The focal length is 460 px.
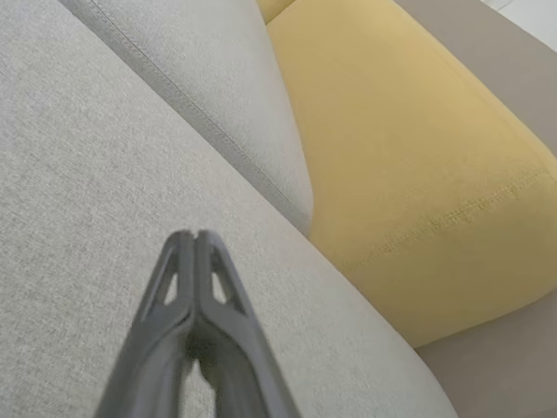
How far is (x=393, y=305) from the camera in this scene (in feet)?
2.668

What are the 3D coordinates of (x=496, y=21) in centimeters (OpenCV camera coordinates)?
(61.2, -53.5, 141.1)

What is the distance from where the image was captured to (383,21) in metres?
1.151

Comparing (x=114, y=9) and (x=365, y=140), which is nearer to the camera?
(x=114, y=9)

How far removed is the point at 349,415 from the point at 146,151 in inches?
9.45

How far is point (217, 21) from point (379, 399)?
0.608 metres

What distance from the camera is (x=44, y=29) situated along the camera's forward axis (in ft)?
0.925

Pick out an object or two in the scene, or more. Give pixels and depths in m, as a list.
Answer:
- yellow cushion (416, 157): 0.804 m

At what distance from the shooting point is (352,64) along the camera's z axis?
1088 millimetres

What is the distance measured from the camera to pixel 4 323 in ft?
0.496

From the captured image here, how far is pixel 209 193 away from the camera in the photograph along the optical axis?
1.156ft

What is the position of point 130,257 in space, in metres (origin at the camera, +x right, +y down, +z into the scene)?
(-0.076, 0.025, 0.226)

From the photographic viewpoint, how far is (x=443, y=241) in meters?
0.734

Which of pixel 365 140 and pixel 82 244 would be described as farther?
pixel 365 140

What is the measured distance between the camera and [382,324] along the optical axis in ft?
2.076

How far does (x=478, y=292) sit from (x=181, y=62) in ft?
1.954

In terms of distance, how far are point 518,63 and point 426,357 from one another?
2.611ft

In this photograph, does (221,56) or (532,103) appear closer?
(221,56)
